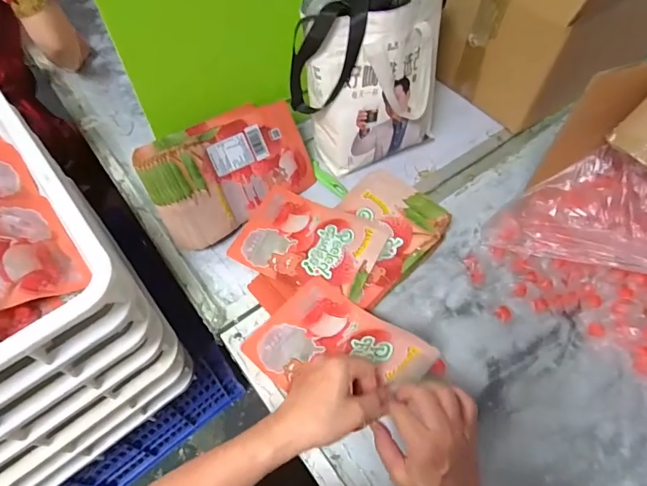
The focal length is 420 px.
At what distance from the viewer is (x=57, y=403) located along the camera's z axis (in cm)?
53.4

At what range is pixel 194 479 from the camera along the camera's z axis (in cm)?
37.7

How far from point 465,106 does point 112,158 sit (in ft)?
2.381

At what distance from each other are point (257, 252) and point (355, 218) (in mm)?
168

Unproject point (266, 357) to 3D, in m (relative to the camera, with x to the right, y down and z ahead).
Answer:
(-0.076, 0.151, 0.556)

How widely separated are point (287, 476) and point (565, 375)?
0.404m

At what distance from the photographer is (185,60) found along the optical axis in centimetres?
60.3

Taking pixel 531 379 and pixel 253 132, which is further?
pixel 253 132

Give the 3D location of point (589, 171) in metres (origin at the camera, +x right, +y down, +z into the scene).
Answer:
(0.408, -0.109, 0.657)

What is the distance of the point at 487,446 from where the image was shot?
1.843ft

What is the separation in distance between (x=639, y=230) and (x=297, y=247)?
50.5 cm

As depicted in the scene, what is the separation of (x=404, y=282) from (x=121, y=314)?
41.0 cm

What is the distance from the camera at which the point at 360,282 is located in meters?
0.631

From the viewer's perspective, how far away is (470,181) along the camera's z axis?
0.797 metres

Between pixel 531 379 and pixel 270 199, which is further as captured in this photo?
pixel 270 199

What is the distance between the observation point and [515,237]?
0.685m

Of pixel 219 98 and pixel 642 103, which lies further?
pixel 219 98

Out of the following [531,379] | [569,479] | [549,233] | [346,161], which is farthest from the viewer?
[346,161]

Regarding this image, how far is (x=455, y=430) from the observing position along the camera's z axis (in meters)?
0.417

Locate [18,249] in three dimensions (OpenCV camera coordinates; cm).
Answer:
(-34.3, 0.8, 46.4)

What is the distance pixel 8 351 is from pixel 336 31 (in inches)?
21.61

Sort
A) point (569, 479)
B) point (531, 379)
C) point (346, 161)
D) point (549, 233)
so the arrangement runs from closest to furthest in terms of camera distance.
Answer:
point (569, 479) < point (531, 379) < point (549, 233) < point (346, 161)

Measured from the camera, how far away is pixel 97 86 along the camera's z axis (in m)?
0.932
